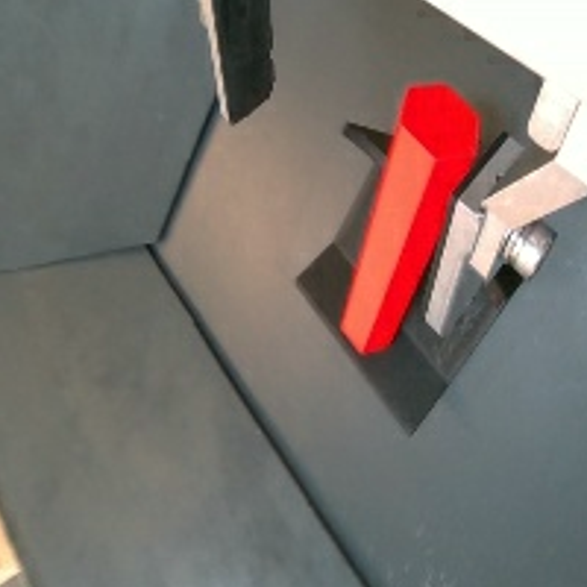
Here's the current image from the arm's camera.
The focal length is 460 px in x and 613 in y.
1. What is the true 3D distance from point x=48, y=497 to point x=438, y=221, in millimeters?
~373 millimeters
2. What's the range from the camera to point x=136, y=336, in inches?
~17.9 inches
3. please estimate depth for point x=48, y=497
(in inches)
~16.1 inches
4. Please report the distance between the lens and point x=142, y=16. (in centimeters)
~37.9 centimeters
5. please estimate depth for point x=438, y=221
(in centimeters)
~23.2 centimeters
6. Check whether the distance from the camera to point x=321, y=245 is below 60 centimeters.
yes
